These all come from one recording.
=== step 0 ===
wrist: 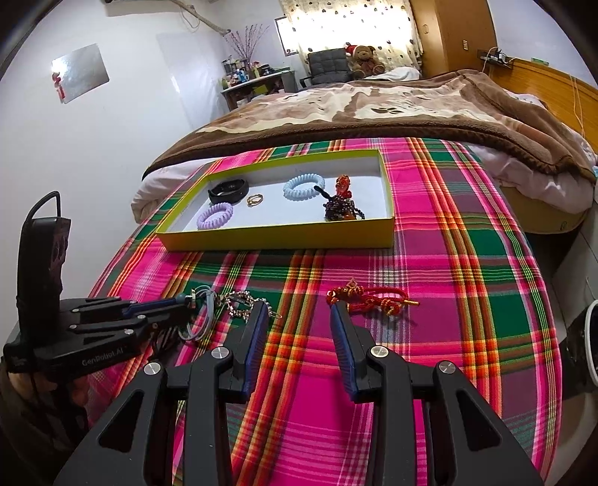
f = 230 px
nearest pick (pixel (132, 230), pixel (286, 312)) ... Pixel (286, 312).
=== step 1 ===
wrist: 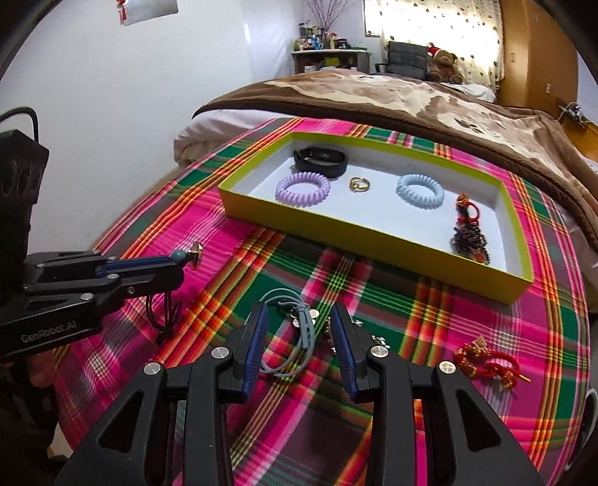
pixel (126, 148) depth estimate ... 0.958 meters.
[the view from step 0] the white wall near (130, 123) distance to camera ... 1.116 meters.
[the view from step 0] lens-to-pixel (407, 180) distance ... 0.261 meters.
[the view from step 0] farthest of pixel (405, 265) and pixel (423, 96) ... Pixel (423, 96).
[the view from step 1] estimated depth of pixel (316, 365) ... 0.123 meters.
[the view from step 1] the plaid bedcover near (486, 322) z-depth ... 0.119 meters.
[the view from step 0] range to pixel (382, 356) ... 0.073 meters.
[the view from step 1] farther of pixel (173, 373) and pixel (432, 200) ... Pixel (432, 200).
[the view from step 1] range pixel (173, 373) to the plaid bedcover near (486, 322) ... 0.190 meters.
